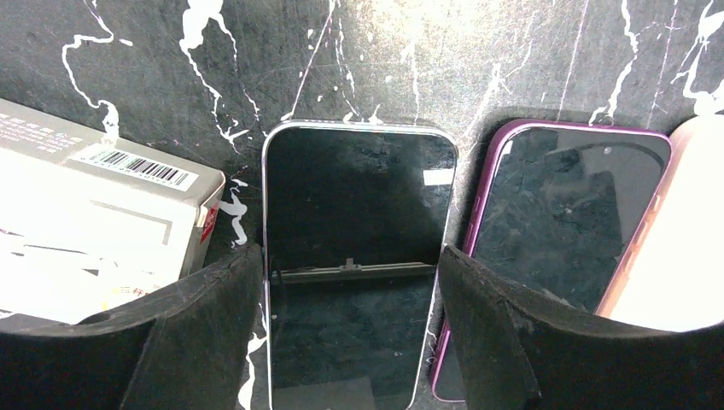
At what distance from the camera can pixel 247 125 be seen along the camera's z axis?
0.129 meters

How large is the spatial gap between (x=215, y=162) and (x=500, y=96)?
0.349 feet

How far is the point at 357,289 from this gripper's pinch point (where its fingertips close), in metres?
0.018

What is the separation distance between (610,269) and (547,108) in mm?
82

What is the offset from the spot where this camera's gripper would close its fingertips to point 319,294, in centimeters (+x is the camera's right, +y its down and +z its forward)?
(-1.2, 1.8, 0.5)

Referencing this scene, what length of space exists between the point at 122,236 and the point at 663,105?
0.196 meters

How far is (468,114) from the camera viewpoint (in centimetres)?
13.5

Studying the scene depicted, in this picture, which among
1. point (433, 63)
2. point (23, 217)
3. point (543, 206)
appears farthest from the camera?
point (543, 206)

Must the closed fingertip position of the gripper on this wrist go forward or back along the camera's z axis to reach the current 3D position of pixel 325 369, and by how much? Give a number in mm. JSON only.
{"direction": "forward", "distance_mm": 27}

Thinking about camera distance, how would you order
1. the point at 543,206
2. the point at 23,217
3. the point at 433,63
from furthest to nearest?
the point at 543,206
the point at 433,63
the point at 23,217

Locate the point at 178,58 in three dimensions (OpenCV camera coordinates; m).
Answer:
(-0.057, -0.048, 0.118)

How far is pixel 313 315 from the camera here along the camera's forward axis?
0.159 metres

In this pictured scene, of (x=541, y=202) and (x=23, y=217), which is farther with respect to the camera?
(x=541, y=202)

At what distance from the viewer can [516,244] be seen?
0.157 metres

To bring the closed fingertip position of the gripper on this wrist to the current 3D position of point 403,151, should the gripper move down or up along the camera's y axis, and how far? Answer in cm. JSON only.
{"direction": "up", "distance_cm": 3.8}

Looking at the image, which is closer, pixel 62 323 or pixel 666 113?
pixel 62 323

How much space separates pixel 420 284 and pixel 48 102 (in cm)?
15.2

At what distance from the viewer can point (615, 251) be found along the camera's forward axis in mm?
160

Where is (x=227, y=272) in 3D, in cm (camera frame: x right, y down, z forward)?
(-3.8, 1.9, 10.9)

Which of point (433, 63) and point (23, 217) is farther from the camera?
point (433, 63)

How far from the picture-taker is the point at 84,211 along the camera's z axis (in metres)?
0.103

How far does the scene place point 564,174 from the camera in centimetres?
14.0

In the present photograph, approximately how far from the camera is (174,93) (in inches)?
4.83

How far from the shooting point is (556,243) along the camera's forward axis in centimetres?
15.7

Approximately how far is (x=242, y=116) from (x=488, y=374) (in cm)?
11.0

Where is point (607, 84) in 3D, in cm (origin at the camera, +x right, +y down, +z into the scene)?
(9.3, -4.6, 13.5)
